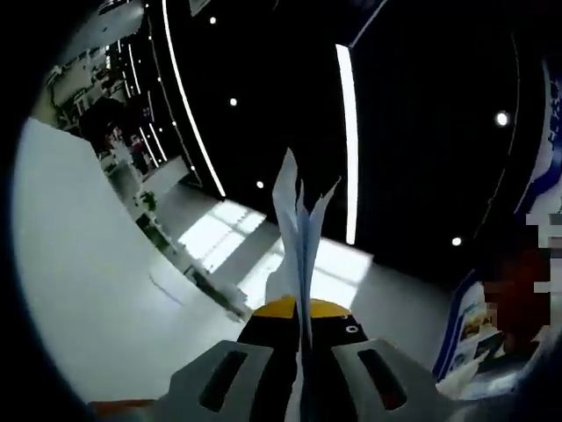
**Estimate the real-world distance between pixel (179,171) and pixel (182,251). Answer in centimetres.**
279.0cm

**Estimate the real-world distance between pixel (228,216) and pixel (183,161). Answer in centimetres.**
263.9cm

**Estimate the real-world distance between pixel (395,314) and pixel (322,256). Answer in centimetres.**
159.0cm

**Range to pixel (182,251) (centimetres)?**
353.4cm

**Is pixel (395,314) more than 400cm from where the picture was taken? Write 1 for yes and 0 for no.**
0

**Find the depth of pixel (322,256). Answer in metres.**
3.136m

